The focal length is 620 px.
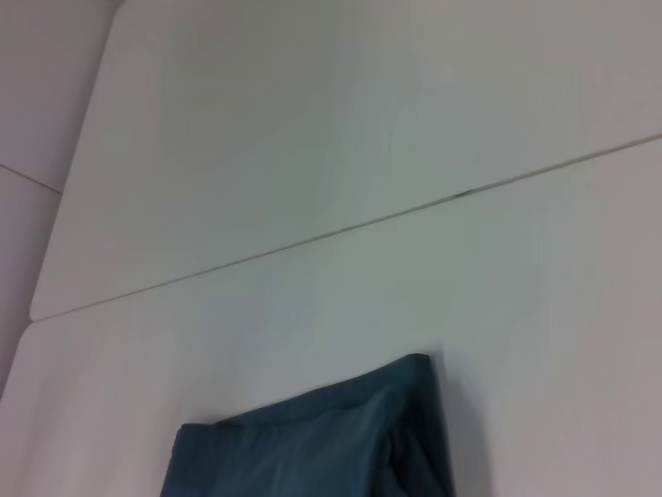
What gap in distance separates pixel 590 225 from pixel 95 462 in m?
0.516

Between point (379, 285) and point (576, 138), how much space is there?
16.9 centimetres

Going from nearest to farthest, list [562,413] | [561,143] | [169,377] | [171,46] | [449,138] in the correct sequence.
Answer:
[562,413], [561,143], [449,138], [169,377], [171,46]

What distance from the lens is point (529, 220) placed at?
40.6 centimetres

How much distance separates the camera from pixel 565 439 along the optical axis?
339 mm

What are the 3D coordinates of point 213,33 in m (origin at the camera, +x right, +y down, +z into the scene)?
(-0.163, -0.286, 0.833)

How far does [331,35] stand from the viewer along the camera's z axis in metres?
0.643

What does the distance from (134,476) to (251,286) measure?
0.204m

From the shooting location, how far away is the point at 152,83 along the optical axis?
90.3 cm

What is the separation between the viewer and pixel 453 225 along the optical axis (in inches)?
17.51

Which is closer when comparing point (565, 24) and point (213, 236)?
point (565, 24)

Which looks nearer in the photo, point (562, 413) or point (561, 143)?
point (562, 413)

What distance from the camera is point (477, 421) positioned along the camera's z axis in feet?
1.233

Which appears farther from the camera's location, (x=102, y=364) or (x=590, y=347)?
(x=102, y=364)

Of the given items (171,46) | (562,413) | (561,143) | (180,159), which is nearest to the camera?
(562,413)

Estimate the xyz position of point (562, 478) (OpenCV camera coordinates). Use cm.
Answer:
(11.8, 12.0, 33.3)

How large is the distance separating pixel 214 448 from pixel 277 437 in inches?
2.70

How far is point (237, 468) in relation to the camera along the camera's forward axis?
0.474 metres

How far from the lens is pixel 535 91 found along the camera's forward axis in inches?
17.44

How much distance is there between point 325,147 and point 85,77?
65.6cm

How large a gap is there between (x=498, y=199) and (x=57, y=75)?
0.842 m

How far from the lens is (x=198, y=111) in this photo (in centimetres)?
77.8

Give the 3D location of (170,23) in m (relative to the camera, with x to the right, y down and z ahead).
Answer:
(-0.249, -0.339, 0.942)
